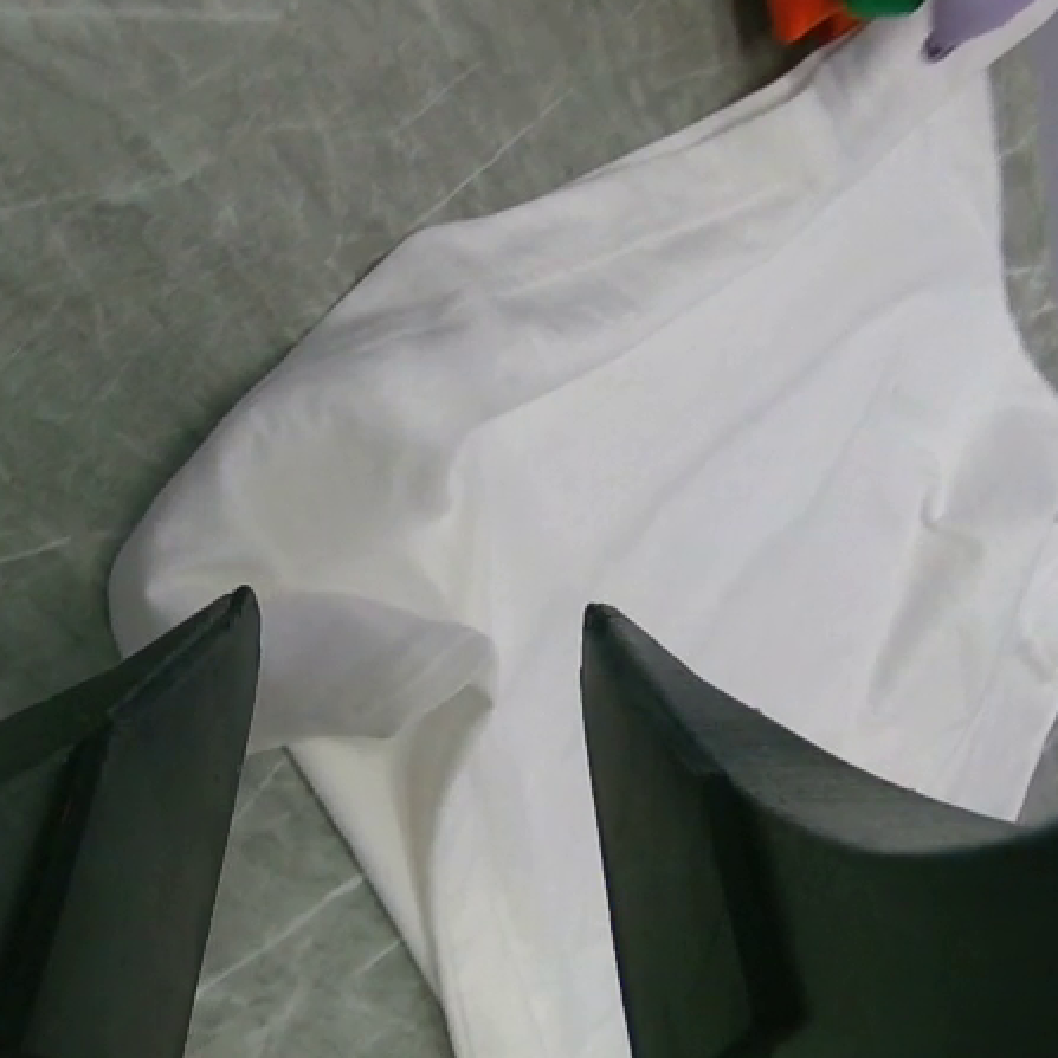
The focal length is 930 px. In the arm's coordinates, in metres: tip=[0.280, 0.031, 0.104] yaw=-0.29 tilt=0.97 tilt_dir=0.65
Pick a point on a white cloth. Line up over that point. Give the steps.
White cloth: at (713, 391)
Going straight down, the gripper lands at: (210, 549)
Offset right in the picture: about 0.203 m
Offset up in the picture: about 0.032 m
Picture right, in the arm's axes = (cos(yaw), sin(yaw)) = (cos(-0.29), sin(-0.29)) = (0.958, -0.286)
Picture up, in the arm's axes = (-sin(yaw), cos(yaw)) = (0.286, 0.958)
Move = offset right * picture right + offset up * picture up = 0.203 * (0.958, -0.286) + 0.032 * (0.286, 0.958) = (0.204, -0.027) m
Goal = tip + move = (0.280, 0.031) + (0.204, -0.027) = (0.484, 0.004) m
Distance to move = sqrt(0.204^2 + (-0.027)^2) = 0.206 m
Lined up to begin with (within 0.02 m)? 0.206 >= 0.02, so no
